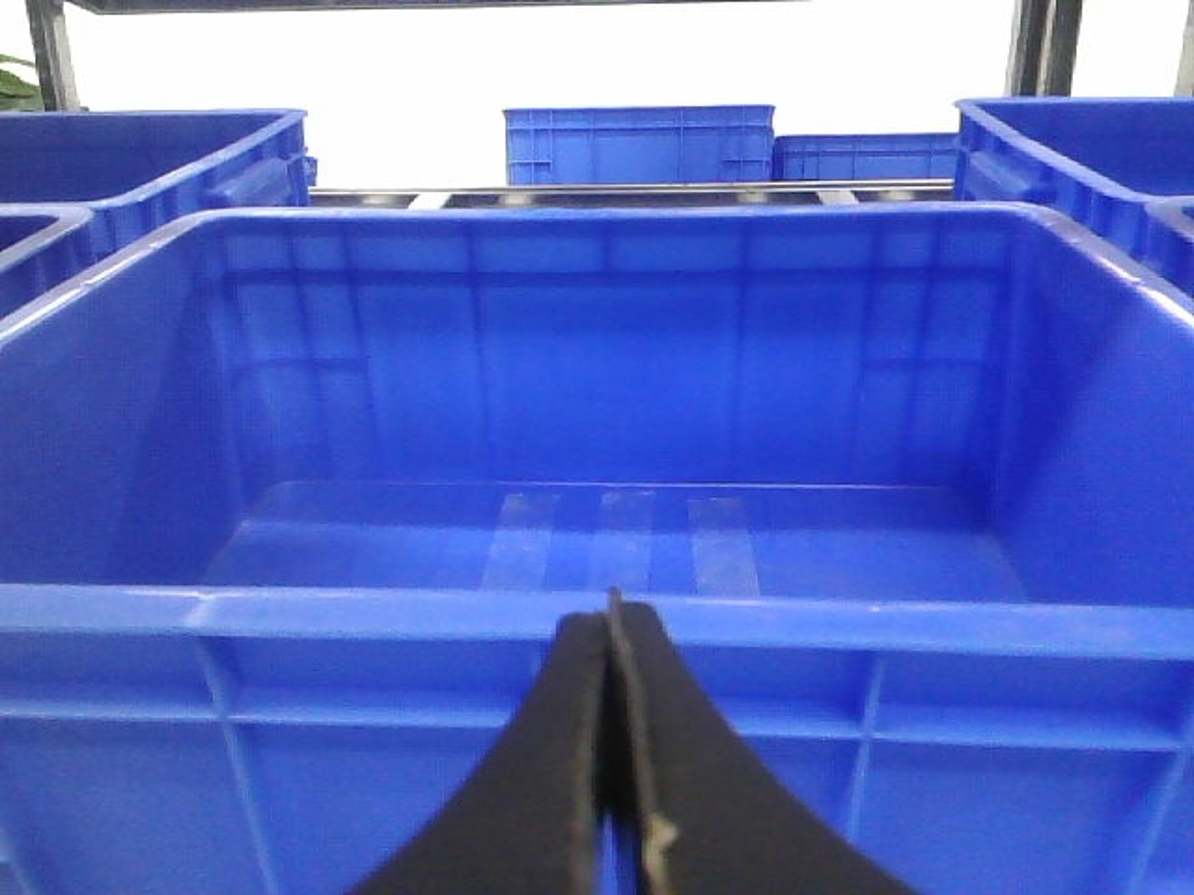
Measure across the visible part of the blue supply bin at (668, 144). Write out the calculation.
Real size ≈ 41.4 cm
Edges: (508, 147), (773, 143)
Size in the image = √((773 − 508)² + (147 − 143)²) = 265 px
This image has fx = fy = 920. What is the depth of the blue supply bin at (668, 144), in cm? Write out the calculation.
Distance = focal length × real size ÷ size in the image = 920 × 41.4 ÷ 265 = 143.7 cm
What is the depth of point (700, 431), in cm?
50.7
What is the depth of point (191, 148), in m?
0.775
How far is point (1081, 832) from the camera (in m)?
0.210
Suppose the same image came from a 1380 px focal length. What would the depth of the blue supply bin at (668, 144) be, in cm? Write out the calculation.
Distance = focal length × real size ÷ size in the image = 1380 × 41.4 ÷ 265 = 215.6 cm
